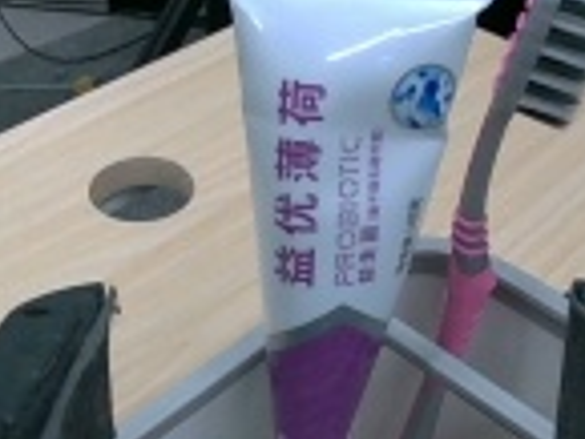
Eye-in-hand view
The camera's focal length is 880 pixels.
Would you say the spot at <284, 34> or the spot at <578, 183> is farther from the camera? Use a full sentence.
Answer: Seen from the camera, of the spot at <284, 34> and the spot at <578, 183> the further one is the spot at <578, 183>.
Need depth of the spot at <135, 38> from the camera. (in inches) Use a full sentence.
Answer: Relative to the camera, the spot at <135, 38> sits at a depth of 70.2 inches.
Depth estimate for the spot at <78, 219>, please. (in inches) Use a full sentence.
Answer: Relative to the camera, the spot at <78, 219> sits at a depth of 15.6 inches.
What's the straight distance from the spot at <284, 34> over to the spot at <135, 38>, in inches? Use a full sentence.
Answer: From the spot at <284, 34> to the spot at <135, 38> it is 67.0 inches.
